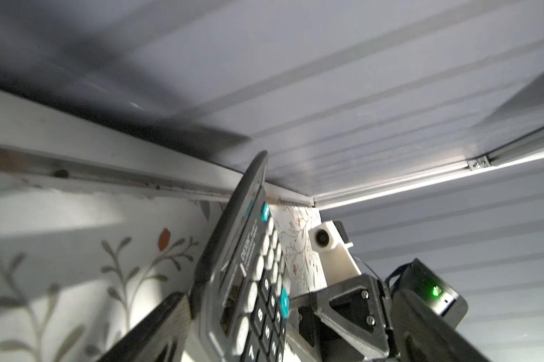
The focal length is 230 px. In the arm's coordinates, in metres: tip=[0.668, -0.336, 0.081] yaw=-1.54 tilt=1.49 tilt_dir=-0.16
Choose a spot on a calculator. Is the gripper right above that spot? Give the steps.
Calculator: pixel (244, 280)
Spot straight below the gripper: (223, 315)
Error right in the image ≈ 0.013 m
Error up in the image ≈ 0.022 m
Image right, in the arm's axes = (cos(yaw), sin(yaw)) = (cos(-1.54), sin(-1.54)) = (0.031, -1.000)
Image up, in the arm's axes = (-sin(yaw), cos(yaw)) = (1.000, 0.031)
Move = error right × image right + error up × image up = 0.013 × (0.031, -1.000) + 0.022 × (1.000, 0.031) = (0.022, -0.012) m
New position = tip + move = (0.668, -0.336) + (0.022, -0.012) = (0.690, -0.348) m
Length of the move = √(0.022² + (-0.012)²) = 0.025 m
Lined up (within 0.02 m)? 0.025 ≥ 0.02, so no
